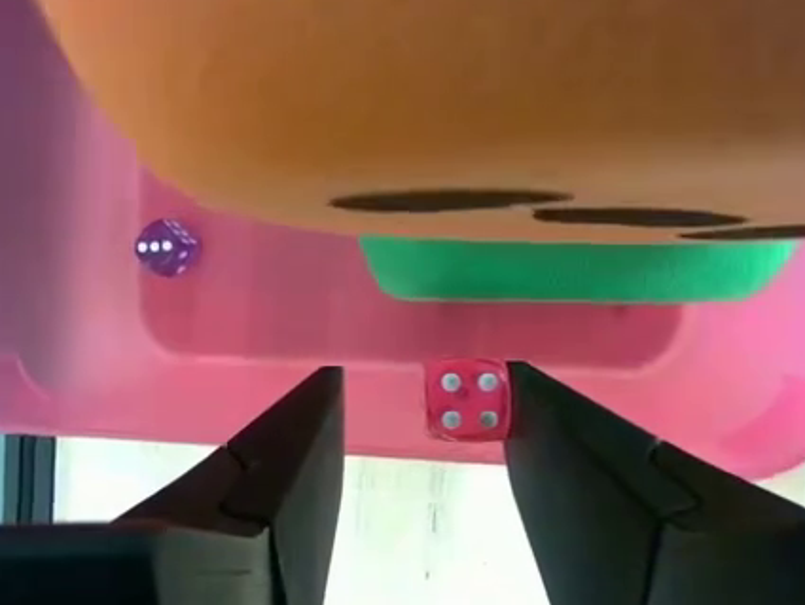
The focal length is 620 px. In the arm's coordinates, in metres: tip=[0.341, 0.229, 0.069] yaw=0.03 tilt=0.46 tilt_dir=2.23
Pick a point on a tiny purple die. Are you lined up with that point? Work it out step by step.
Tiny purple die: at (165, 249)
Spot straight below the gripper: (434, 400)
Gap right in the image: about -0.096 m
Gap up in the image: about 0.033 m
Image right, in the arm's axes = (cos(yaw), sin(yaw)) = (cos(0.03), sin(0.03)) = (1.000, 0.030)
Image up, in the arm's axes = (-sin(yaw), cos(yaw)) = (-0.030, 1.000)
Move = gap right * image right + gap up * image up = -0.096 * (1.000, 0.030) + 0.033 * (-0.030, 1.000) = (-0.097, 0.030) m
Target = tip + move = (0.341, 0.229) + (-0.097, 0.030) = (0.244, 0.259) m
Length of the move = sqrt((-0.097)^2 + 0.030^2) = 0.102 m
Lined up (within 0.02 m)? 0.102 >= 0.02, so no
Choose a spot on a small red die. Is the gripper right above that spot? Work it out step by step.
Small red die: at (468, 408)
Spot straight below the gripper: (434, 400)
Gap right in the image: about 0.007 m
Gap up in the image: about 0.000 m
Image right, in the arm's axes = (cos(yaw), sin(yaw)) = (cos(0.03), sin(0.03)) = (1.000, 0.030)
Image up, in the arm's axes = (-sin(yaw), cos(yaw)) = (-0.030, 1.000)
Move = gap right * image right + gap up * image up = 0.007 * (1.000, 0.030) + 0.000 * (-0.030, 1.000) = (0.007, 0.000) m
Target = tip + move = (0.341, 0.229) + (0.007, 0.000) = (0.348, 0.229) m
Length of the move = sqrt(0.007^2 + 0.000^2) = 0.007 m
Lined up (within 0.02 m)? 0.007 < 0.02, so yes
